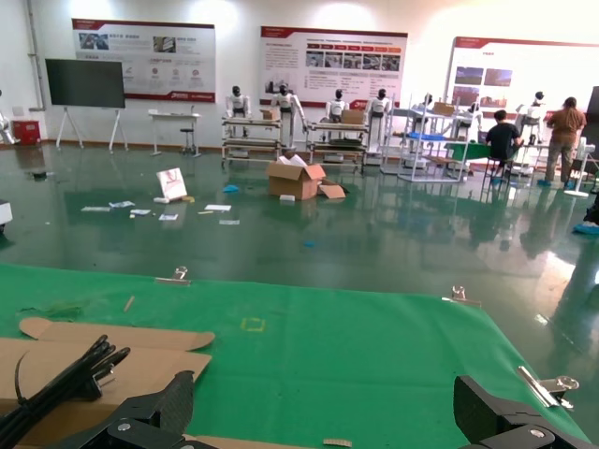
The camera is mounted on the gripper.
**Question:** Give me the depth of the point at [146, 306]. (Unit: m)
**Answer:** 0.67 m.

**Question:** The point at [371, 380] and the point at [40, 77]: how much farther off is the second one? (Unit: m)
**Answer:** 6.69 m.

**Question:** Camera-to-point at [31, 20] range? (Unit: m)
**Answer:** 6.95 m.

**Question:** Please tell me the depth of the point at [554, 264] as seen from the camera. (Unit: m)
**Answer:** 3.06 m.

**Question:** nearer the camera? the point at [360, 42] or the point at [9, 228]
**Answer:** The point at [9, 228].

